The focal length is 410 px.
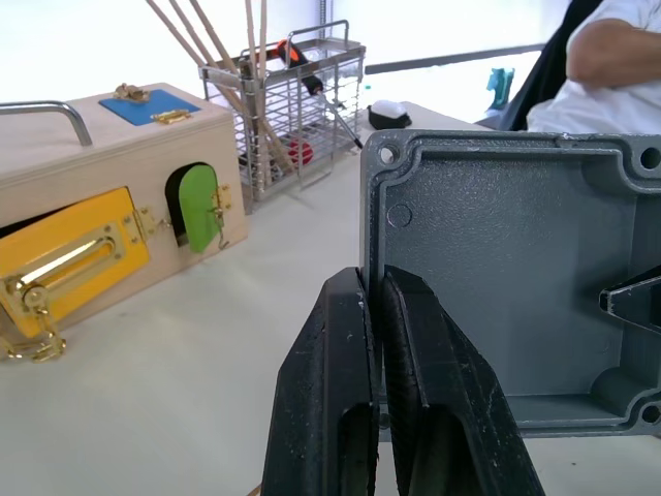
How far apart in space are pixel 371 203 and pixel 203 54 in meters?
0.356

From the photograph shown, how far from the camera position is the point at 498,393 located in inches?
2.48

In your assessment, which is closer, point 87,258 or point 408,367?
point 408,367

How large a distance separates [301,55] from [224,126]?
160 mm

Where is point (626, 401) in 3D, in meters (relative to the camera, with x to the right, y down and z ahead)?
(0.080, 0.042, 0.109)

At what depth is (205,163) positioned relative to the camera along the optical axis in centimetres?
33.8

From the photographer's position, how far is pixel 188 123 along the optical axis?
12.60 inches

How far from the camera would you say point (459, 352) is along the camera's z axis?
6.8cm

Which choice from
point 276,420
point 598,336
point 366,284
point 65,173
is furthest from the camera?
point 65,173

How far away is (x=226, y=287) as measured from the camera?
36.2 centimetres

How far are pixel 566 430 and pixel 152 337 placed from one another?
0.954ft

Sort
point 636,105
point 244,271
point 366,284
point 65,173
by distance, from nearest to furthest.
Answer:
point 366,284 → point 65,173 → point 244,271 → point 636,105

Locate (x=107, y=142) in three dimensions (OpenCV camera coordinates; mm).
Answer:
(-160, -74, 287)

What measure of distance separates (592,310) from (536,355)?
2.0 centimetres

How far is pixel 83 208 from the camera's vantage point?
0.278m

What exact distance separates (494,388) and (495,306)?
54 millimetres

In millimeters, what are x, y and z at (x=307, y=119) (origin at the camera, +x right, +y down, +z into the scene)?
(-28, -144, 464)

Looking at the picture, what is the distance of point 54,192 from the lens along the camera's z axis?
10.38 inches

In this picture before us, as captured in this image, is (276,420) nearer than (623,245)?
Yes

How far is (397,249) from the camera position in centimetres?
10.8

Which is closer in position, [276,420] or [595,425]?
[276,420]

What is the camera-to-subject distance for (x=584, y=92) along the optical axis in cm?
98.9

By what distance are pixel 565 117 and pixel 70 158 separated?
3.635ft
